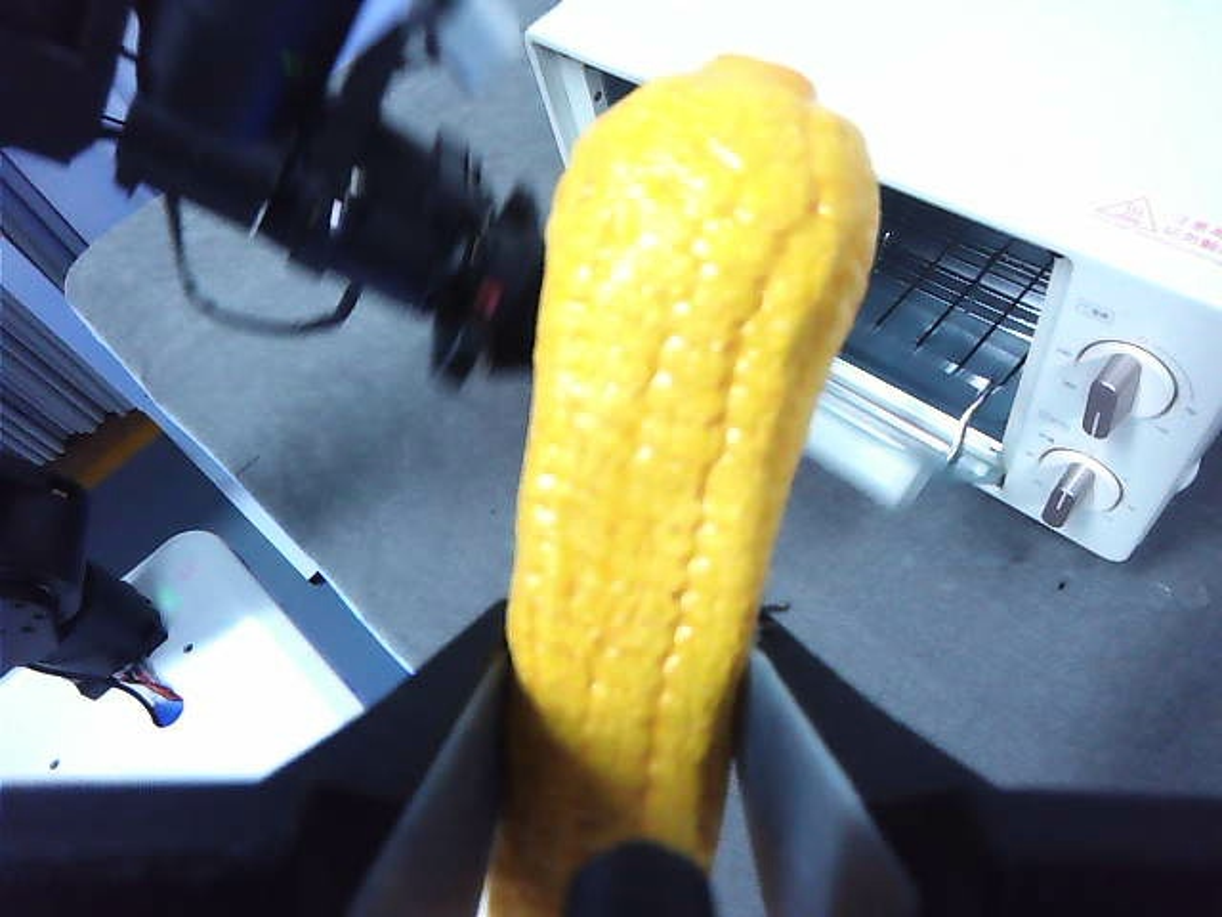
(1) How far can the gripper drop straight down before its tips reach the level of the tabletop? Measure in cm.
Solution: 32.2 cm
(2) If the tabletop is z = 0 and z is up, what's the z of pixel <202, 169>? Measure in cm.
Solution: 25.4 cm
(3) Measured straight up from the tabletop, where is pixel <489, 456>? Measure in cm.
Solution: 0.0 cm
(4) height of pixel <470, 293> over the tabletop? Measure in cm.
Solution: 17.3 cm
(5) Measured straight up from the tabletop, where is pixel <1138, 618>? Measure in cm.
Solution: 0.0 cm
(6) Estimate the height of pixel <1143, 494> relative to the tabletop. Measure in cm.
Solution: 8.8 cm
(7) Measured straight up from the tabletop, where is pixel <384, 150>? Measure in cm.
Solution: 23.4 cm
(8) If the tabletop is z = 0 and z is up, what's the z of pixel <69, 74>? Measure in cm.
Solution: 30.6 cm
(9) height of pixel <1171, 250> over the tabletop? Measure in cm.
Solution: 20.2 cm
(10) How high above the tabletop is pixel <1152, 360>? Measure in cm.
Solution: 16.7 cm
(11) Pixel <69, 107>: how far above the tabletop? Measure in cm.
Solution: 29.7 cm
